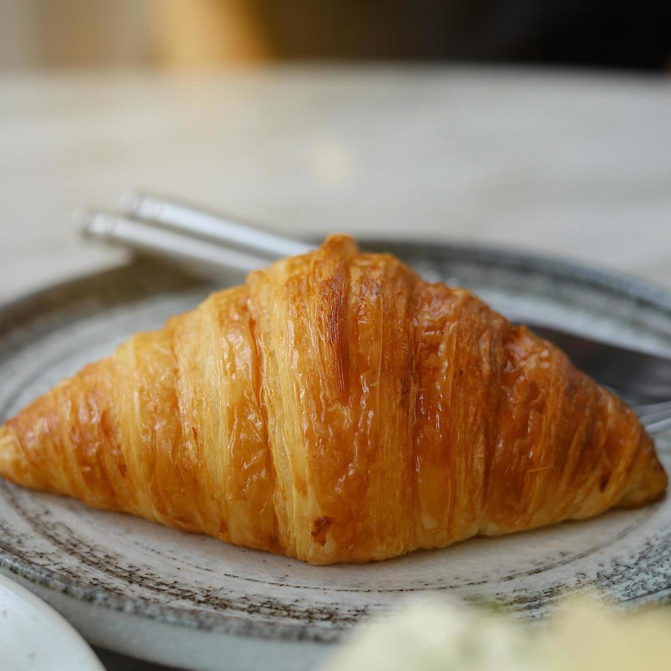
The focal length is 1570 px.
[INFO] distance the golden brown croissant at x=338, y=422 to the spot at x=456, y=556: 4.0 centimetres
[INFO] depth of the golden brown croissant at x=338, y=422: 33.8 centimetres
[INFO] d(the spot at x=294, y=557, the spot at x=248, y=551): 1.0 centimetres
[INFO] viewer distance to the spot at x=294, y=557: 34.0 centimetres
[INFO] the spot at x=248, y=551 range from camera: 34.2 centimetres
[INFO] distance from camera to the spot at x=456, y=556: 34.2 centimetres
